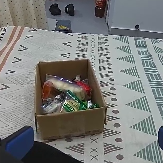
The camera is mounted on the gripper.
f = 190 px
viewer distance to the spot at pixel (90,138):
18.3 inches
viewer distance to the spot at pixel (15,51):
31.0 inches
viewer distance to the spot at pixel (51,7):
87.9 inches
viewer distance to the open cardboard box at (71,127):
16.8 inches
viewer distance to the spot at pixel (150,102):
22.3 inches
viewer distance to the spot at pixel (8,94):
23.2 inches
